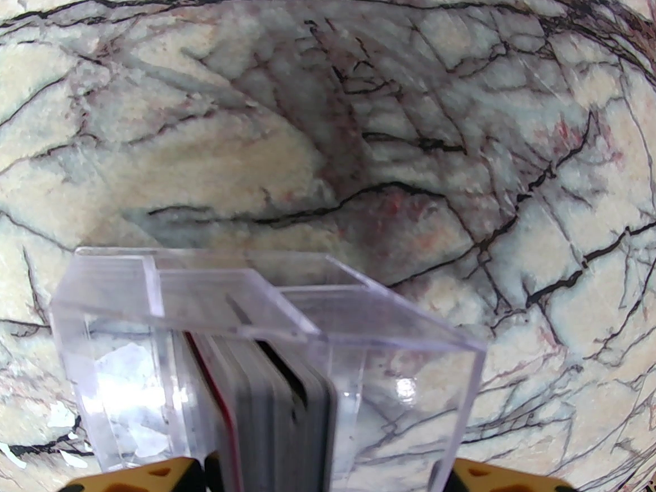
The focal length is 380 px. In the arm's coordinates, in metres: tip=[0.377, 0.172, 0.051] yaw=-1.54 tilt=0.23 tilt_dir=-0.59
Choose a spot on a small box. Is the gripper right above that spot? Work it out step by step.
Small box: pixel (404, 373)
Going straight down, the gripper lands at: (331, 451)
Error right in the image ≈ 0.036 m
Error up in the image ≈ -0.009 m (as if seen from straight overhead; perspective puts the point's pixel above the landing spot)
Image right, in the arm's axes = (cos(yaw), sin(yaw)) = (cos(-1.54), sin(-1.54)) = (0.031, -1.000)
Image up, in the arm's axes = (-sin(yaw), cos(yaw)) = (1.000, 0.031)
Move = error right × image right + error up × image up = 0.036 × (0.031, -1.000) + (-0.009) × (1.000, 0.031) = (-0.008, -0.036) m
Goal = tip + move = (0.377, 0.172) + (-0.008, -0.036) = (0.369, 0.136) m
Length of the move = √((-0.008)² + (-0.036)²) = 0.037 m
Lined up (within 0.02 m)? 0.037 ≥ 0.02, so no
